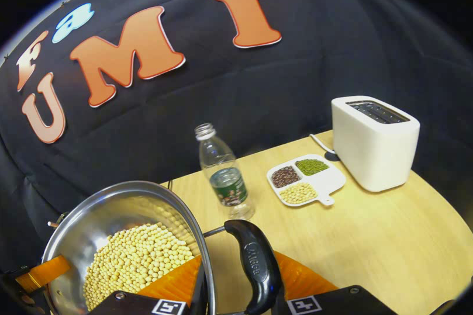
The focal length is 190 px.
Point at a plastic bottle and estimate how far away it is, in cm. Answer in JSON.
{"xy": [217, 158], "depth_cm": 31.1}
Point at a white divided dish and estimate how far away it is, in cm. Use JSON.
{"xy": [327, 180], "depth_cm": 39.1}
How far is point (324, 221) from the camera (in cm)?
32.1
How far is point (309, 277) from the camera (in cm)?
8.9
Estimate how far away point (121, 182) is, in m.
0.691
